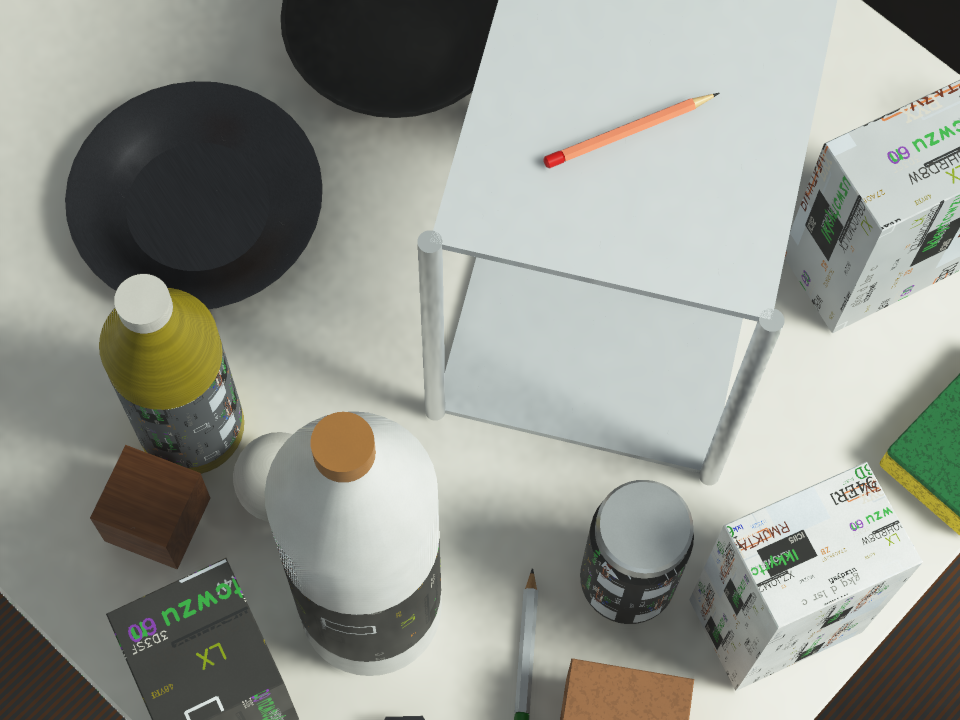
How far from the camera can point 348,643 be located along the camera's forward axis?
106.6 centimetres

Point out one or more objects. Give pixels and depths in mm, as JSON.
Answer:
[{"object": "pencil", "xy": [526, 649], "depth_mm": 1142}]

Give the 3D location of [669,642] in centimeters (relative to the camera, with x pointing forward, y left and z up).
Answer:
(115.4, -11.8, -17.5)

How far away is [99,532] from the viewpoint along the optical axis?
115.5 cm

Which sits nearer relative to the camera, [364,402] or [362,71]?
[364,402]

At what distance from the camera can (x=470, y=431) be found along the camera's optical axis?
3.949ft

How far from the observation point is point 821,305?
122.7 centimetres

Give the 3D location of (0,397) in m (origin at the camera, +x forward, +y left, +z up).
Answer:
(1.209, 0.312, -0.024)

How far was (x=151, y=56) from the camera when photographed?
1304 mm

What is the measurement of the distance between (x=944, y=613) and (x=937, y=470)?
796 millimetres

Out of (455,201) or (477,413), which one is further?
(477,413)

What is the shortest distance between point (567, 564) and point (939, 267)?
0.31 m

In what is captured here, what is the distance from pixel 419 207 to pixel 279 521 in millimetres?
386

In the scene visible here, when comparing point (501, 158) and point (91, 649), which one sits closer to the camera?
point (501, 158)

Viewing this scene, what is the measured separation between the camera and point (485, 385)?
1.21 meters

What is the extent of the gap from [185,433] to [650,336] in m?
0.31

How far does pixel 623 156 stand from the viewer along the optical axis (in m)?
0.99

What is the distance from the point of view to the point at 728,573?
1044 mm
